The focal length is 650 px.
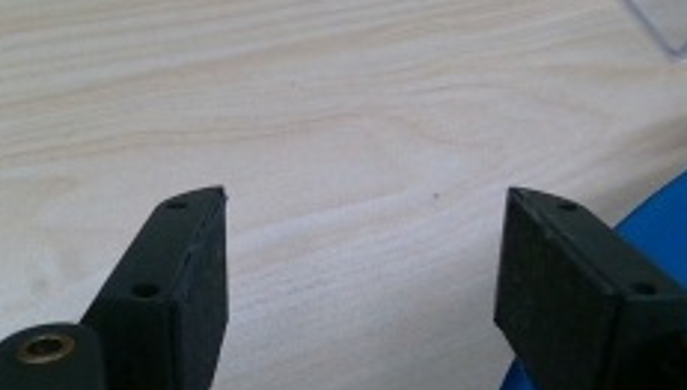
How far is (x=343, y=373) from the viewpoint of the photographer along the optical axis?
0.477 ft

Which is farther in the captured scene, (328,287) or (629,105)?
(629,105)

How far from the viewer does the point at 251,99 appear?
18.6 cm

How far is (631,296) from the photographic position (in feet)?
0.246

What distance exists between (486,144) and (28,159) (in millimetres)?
125

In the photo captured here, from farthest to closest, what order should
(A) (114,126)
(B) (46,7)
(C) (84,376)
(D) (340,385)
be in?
1. (B) (46,7)
2. (A) (114,126)
3. (D) (340,385)
4. (C) (84,376)

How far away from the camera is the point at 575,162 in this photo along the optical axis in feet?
0.619

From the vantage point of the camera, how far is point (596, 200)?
0.597 ft

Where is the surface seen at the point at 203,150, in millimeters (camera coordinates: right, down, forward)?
(-38, -12, 174)

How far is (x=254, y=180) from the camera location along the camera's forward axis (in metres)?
0.171

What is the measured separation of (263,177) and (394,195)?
0.115 feet

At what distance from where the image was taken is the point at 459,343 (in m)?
0.153

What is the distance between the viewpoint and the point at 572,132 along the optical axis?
7.67 inches

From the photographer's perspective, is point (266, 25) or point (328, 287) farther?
point (266, 25)

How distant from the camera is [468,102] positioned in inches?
7.71

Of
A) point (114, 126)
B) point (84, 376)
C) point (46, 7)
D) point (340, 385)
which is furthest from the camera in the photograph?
point (46, 7)

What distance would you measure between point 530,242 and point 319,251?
0.072m

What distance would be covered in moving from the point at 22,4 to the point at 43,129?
0.049 m

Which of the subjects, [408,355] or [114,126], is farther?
[114,126]

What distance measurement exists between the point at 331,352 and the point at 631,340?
0.083 meters

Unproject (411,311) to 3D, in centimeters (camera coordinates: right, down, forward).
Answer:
(1.7, 2.8, 15.6)

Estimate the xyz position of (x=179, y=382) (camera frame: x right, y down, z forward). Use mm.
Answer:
(-20, 23, 77)

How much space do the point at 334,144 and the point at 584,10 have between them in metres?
0.107
